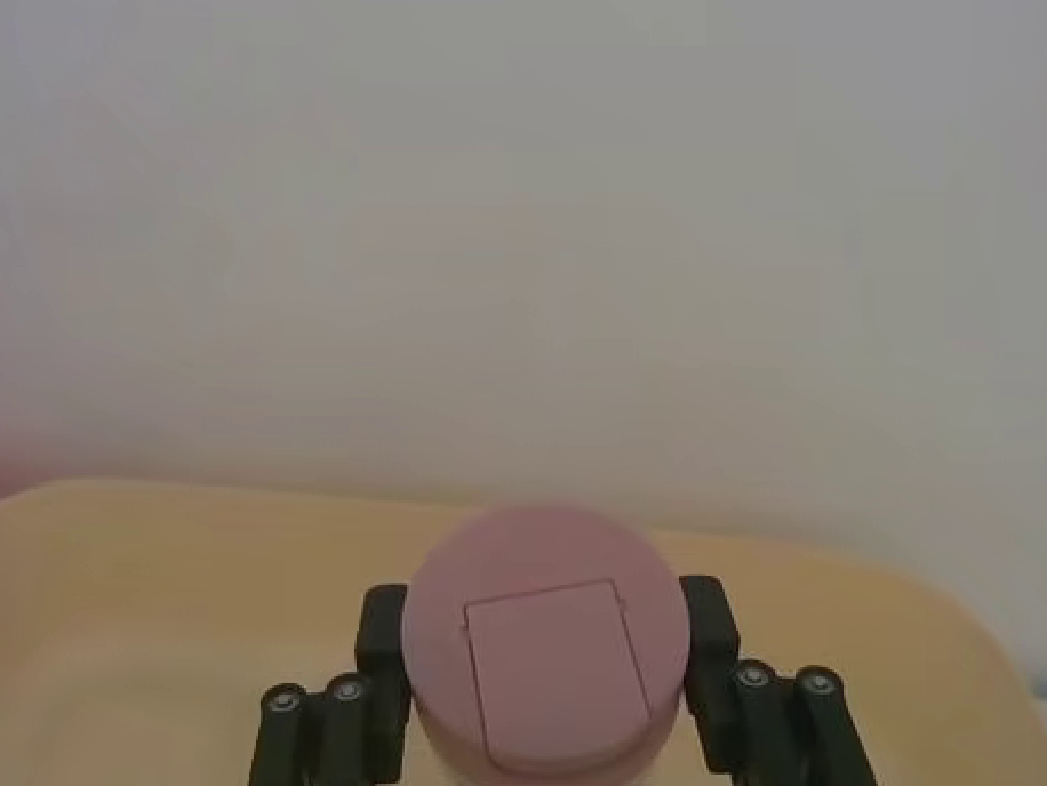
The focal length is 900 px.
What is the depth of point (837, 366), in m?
0.297
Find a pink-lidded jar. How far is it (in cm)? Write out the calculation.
Location: (529, 702)
Edge pixels: (403, 647), (689, 647)
Size in the image = 689 − 403 = 286 px
Actual size ≈ 5.0 cm
Distance = focal length × actual size / size in the image = 900 × 5.0 / 286 = 15.7 cm
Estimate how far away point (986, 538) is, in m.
0.330
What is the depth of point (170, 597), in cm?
33.4
